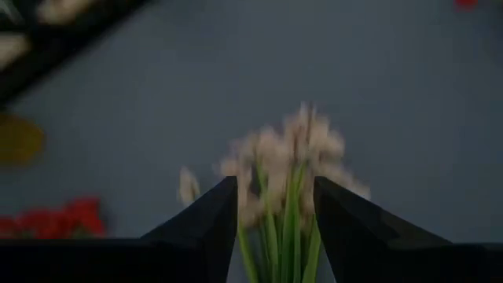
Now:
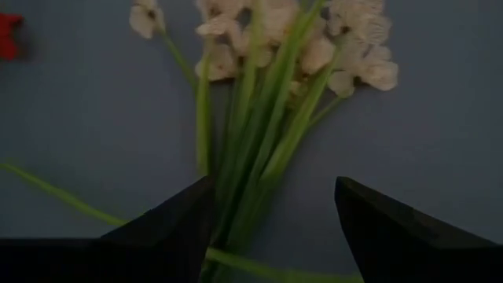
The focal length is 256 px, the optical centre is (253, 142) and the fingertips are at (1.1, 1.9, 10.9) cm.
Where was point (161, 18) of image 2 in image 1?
[197, 188]
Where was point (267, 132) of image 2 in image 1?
[294, 258]
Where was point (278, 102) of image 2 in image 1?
[296, 238]
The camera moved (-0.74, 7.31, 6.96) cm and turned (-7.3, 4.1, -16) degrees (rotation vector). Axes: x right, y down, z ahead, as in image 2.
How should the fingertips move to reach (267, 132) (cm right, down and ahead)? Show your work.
Match in image 1: (294, 258)
Lens distortion: small
Without the rotation = (294, 258) rotated by (7.3, -4.1, 16) degrees = (247, 224)
Parallax in y = 224 − 132 = 92 px
Pixels from centre = 224 − 142 = 82 px
Depth = (focal length × move down − pixels from centre × move ahead) / parallax = (256 × 7.31 − 82 × 6.96) / 92 = (1871.36 − 570.72) / 92 = 1300.64 / 92 = 14.1 cm
Right of the camera = (x − centre x) × depth / focal length = (267 − 253) × 14.1 / 256 = 0.8 cm
Down from the camera = (y − centre y) × depth / focal length = (132 − 142) × 14.1 / 256 = -0.6 cm
From the fingertips = (right, down, depth) − fingertips = (0.8, -0.6, 14.1) − (1.1, 1.9, 10.9) = (-0.3, -2.5, 3.2) cm
Between the fingers? no
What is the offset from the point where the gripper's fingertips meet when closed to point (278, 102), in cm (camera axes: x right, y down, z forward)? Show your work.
Match in image 1: (296, 238)
Lens distortion: small
Without the rotation = (296, 238) rotated by (7.3, -4.1, 16) degrees = (254, 207)
Parallax in y = 207 − 102 = 105 px
Pixels from centre = 207 − 142 = 65 px
Depth = (focal length × move down − pixels from centre × move ahead) / parallax = (256 × 7.31 − 65 × 6.96) / 105 = (1871.36 − 452.4) / 105 = 1418.96 / 105 = 13.5 cm
Right of the camera = (x − centre x) × depth / focal length = (278 − 253) × 13.5 / 256 = 1.3 cm
Down from the camera = (y − centre y) × depth / focal length = (102 − 142) × 13.5 / 256 = -2.1 cm
From the fingertips = (right, down, depth) − fingertips = (1.3, -2.1, 13.5) − (1.1, 1.9, 10.9) = (0.2, -4.0, 2.6) cm
Between the fingers? no
